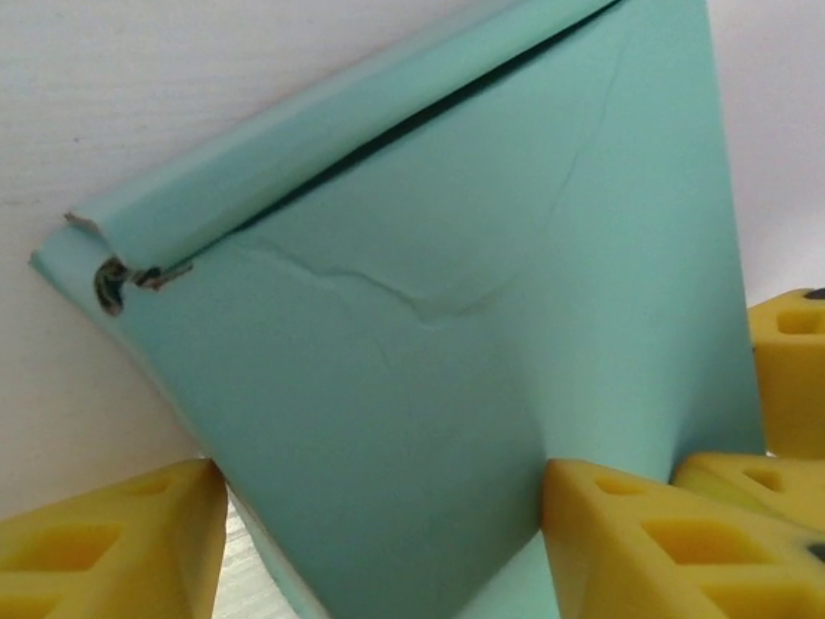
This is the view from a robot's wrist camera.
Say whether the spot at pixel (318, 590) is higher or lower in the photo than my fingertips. lower
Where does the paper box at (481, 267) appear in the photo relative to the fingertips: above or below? above
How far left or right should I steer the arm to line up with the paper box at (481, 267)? 1.5 cm to the right
